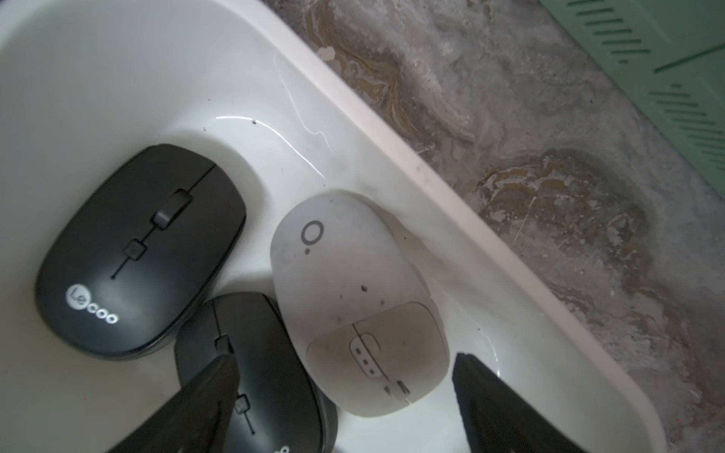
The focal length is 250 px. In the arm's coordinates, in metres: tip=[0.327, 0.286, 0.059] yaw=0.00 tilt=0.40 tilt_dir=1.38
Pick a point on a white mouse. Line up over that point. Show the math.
White mouse: at (361, 318)
Going straight down, the gripper lands at: (348, 360)
Offset right in the picture ≈ 0.005 m
Offset up in the picture ≈ 0.016 m
Picture right, in the arm's axes = (cos(yaw), sin(yaw)) = (cos(0.00), sin(0.00)) = (1.000, 0.000)
Picture up, in the arm's axes = (-sin(yaw), cos(yaw)) = (0.000, 1.000)
Move = offset right * picture right + offset up * picture up = 0.005 * (1.000, 0.000) + 0.016 * (0.000, 1.000) = (0.005, 0.016) m
Target = tip + move = (0.327, 0.286) + (0.005, 0.016) = (0.332, 0.302) m
Distance to move = sqrt(0.005^2 + 0.016^2) = 0.017 m
Lined up to begin with (within 0.02 m)? 0.017 < 0.02, so yes
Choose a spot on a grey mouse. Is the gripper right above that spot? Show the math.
Grey mouse: at (137, 255)
Going straight down, the gripper lands at: (348, 360)
Offset right in the picture ≈ -0.082 m
Offset up in the picture ≈ 0.037 m
Picture right, in the arm's axes = (cos(yaw), sin(yaw)) = (cos(0.00), sin(0.00)) = (1.000, 0.000)
Picture up, in the arm's axes = (-sin(yaw), cos(yaw)) = (0.000, 1.000)
Move = offset right * picture right + offset up * picture up = -0.082 * (1.000, 0.000) + 0.037 * (0.000, 1.000) = (-0.082, 0.037) m
Target = tip + move = (0.327, 0.286) + (-0.082, 0.037) = (0.245, 0.323) m
Distance to move = sqrt((-0.082)^2 + 0.037^2) = 0.090 m
Lined up (within 0.02 m)? 0.090 >= 0.02, so no
